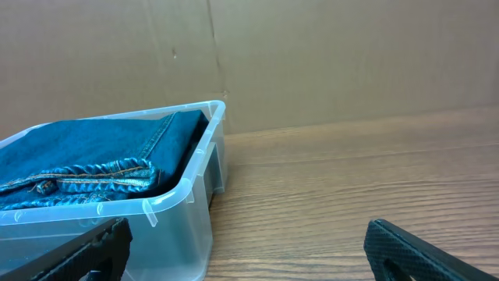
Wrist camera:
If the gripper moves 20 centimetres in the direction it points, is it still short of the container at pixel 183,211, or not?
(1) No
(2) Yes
(1) No
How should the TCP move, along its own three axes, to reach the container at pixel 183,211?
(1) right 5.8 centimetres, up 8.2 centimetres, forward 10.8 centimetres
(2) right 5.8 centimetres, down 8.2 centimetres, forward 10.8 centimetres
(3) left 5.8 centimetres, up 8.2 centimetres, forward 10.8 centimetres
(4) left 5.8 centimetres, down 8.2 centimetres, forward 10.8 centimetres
(4) left 5.8 centimetres, down 8.2 centimetres, forward 10.8 centimetres
